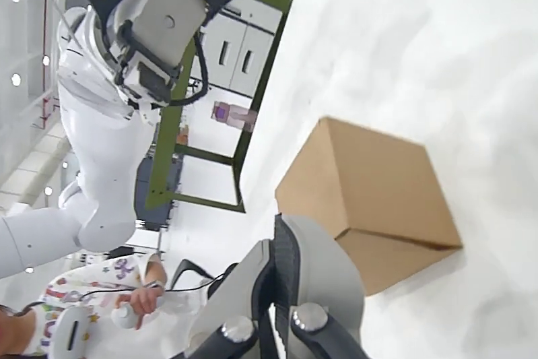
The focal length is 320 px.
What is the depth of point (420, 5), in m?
0.237
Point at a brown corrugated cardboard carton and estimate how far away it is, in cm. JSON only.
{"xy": [368, 185], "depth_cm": 17.8}
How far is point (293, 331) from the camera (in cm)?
8.1
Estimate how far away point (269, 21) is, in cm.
138.3
